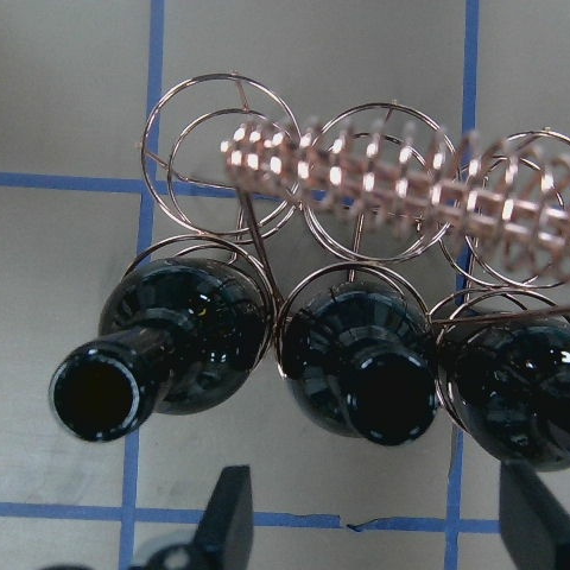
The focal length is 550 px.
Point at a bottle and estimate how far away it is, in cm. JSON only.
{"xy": [185, 323], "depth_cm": 20.8}
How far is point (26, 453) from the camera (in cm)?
39.5
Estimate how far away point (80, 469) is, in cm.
39.6
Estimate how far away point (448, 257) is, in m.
0.409
